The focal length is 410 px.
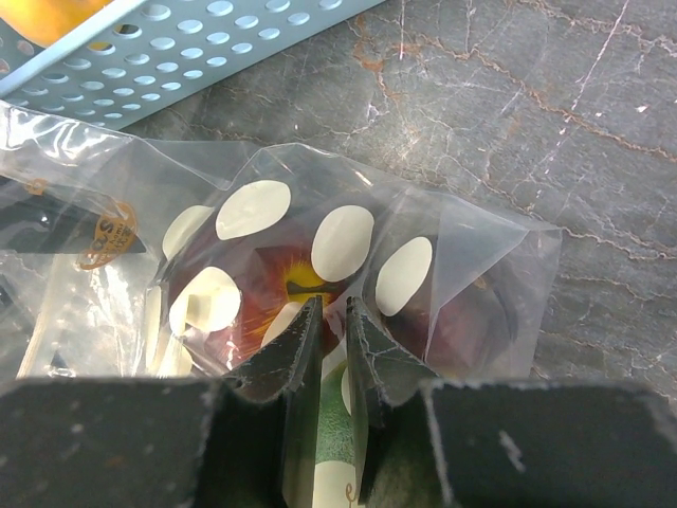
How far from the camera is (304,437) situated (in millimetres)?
85

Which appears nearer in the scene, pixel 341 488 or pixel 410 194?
pixel 341 488

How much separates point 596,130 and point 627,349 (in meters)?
0.082

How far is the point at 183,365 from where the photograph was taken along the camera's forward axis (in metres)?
0.135

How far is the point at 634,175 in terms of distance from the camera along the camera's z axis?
145 millimetres

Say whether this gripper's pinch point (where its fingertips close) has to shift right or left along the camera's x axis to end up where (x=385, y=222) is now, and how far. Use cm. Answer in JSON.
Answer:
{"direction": "right", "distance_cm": 2.0}

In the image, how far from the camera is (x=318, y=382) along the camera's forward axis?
0.128 metres

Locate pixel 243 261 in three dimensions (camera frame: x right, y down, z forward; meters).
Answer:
(-0.029, 0.002, 0.129)

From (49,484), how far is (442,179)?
6.48 inches

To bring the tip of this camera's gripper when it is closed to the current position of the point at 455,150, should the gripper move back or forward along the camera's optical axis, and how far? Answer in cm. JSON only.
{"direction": "forward", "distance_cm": 2.0}

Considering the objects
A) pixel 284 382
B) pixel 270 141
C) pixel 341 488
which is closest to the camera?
pixel 284 382

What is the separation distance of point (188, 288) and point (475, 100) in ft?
0.424

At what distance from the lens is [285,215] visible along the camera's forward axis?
0.135m

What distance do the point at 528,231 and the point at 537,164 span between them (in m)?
0.026

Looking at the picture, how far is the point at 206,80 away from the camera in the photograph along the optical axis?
0.668 feet

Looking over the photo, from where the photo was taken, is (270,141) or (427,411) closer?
(427,411)

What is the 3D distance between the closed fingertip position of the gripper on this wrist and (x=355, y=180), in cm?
6.0

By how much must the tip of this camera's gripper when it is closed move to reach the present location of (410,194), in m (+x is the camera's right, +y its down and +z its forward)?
(0.032, -0.042, 0.024)

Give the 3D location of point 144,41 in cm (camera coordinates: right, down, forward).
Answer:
(-7.2, -7.9, 15.2)

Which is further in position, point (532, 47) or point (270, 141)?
point (270, 141)

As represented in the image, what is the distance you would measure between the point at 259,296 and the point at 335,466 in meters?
0.061

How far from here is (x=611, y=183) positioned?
148 mm

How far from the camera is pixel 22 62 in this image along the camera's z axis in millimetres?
237

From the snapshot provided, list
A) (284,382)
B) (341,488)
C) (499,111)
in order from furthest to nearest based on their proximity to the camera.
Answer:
(499,111) → (341,488) → (284,382)

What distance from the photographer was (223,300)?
0.417ft

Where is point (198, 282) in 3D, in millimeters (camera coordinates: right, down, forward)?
(-44, 8, 129)

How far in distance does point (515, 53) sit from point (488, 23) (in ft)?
0.053
